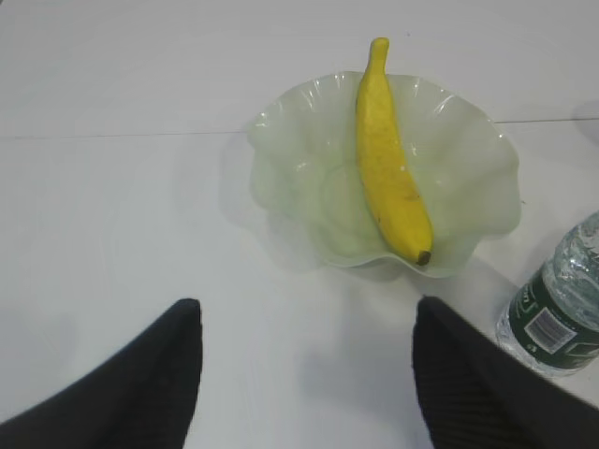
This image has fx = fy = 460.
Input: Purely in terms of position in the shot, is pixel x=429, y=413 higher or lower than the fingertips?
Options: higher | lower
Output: lower
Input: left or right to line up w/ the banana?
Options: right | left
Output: right
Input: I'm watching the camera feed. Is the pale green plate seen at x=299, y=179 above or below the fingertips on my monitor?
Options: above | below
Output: above
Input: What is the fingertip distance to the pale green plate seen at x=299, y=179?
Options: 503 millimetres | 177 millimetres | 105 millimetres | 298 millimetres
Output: 298 millimetres
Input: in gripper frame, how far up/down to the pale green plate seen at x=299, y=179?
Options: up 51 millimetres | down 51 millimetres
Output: down 51 millimetres
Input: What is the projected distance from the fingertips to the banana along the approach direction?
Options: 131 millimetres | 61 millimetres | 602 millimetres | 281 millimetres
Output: 281 millimetres
